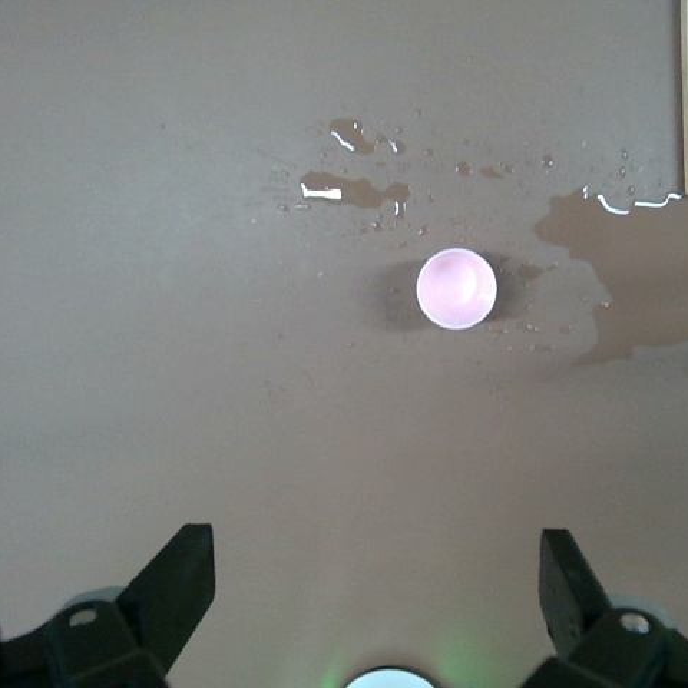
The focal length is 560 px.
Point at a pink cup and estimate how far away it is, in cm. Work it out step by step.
Pixel: (457, 285)
Opposite edges: (428, 260), (485, 317)
Span in the image = sqrt((485 - 428)^2 + (317 - 260)^2) = 81 px
Physical span ≈ 8.2 cm
Depth = focal length * physical span / span in the image = 560 * 8.2 / 81 = 56.7 cm
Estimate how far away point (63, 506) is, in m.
0.679
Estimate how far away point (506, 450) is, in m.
0.656
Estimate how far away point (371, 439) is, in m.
0.656
